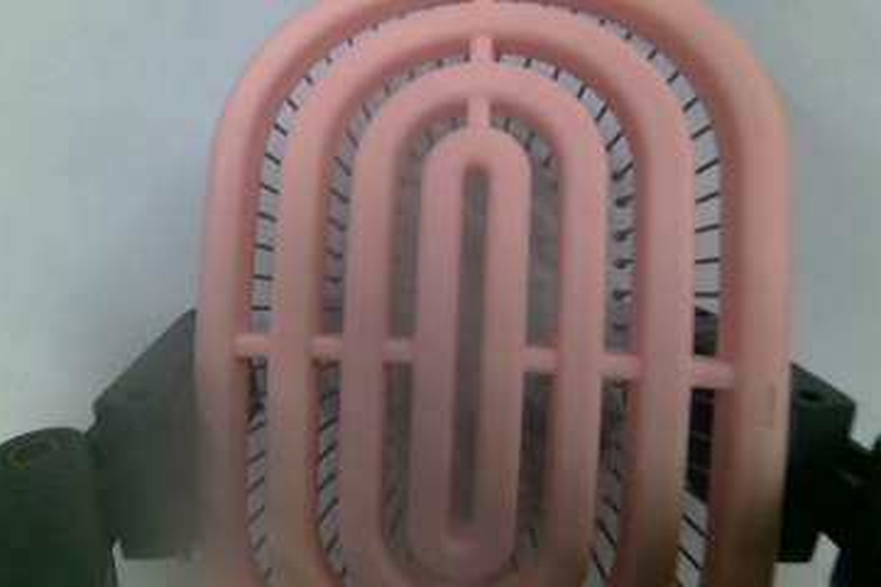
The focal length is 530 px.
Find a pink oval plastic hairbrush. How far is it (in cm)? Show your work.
Position in the image: (500, 191)
Edges: (201, 293), (789, 293)
Size in pixels = 789 - 201 = 588 px
Physical size ≈ 7.1 cm
Distance = focal length * physical size / size in pixels = 530 * 7.1 / 588 = 6.4 cm
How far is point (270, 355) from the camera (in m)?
0.066
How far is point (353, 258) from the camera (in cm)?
6.6
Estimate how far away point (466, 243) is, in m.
0.067
